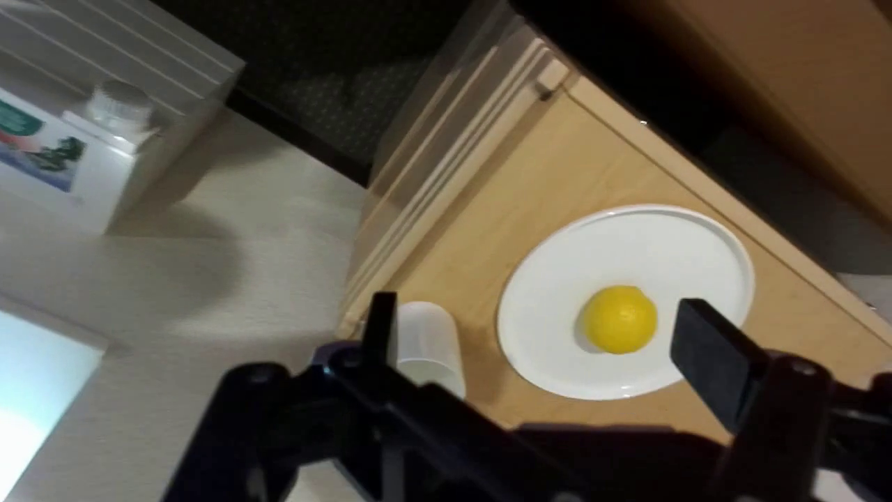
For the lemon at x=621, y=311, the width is 0.072 metres.
